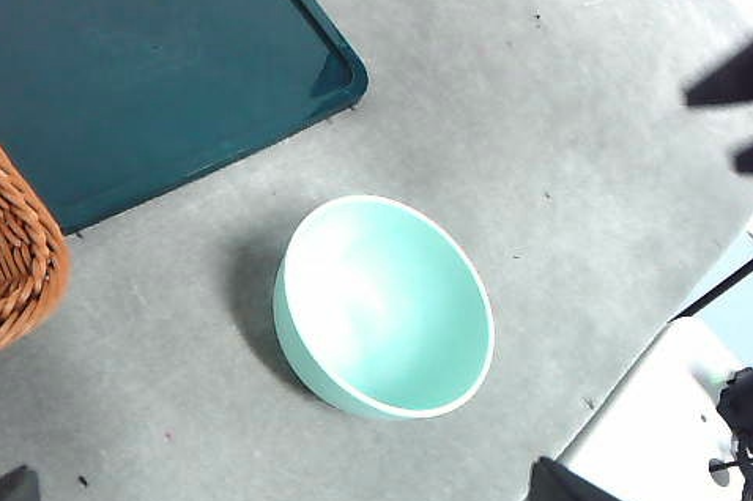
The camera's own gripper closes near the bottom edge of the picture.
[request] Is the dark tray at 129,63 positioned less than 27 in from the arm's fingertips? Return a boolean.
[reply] True
